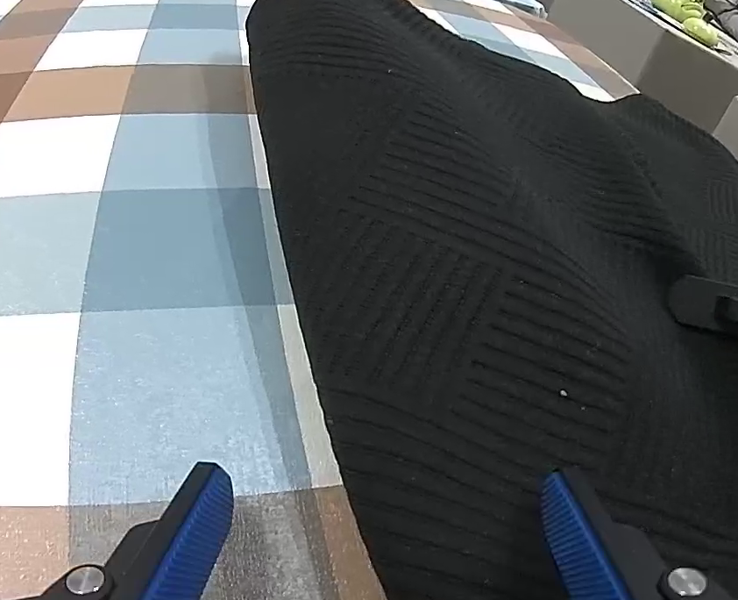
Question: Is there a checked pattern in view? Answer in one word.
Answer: Yes

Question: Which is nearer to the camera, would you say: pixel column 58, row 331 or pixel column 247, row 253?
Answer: Looking at pixel column 58, row 331 and pixel column 247, row 253, what sits nearer the lens is pixel column 58, row 331.

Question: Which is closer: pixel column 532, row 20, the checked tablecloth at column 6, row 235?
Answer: Of pixel column 532, row 20 and the checked tablecloth at column 6, row 235, the lower depth value goes to the checked tablecloth at column 6, row 235.

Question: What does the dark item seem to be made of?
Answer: It seems to be made of ribbed knit fabric.

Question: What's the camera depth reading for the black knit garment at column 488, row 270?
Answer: The camera sees the black knit garment at column 488, row 270 at a depth of 17.0 cm.

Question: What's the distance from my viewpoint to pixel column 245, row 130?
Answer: The range from the camera to pixel column 245, row 130 is 28.6 cm.

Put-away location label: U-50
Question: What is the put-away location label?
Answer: The put-away location label is U-50.

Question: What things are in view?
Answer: A black ribbed cloth, a checked tablecloth, two blue-padded gripper fingers, a black object at the right edge, and some green items in a pale container are in view.

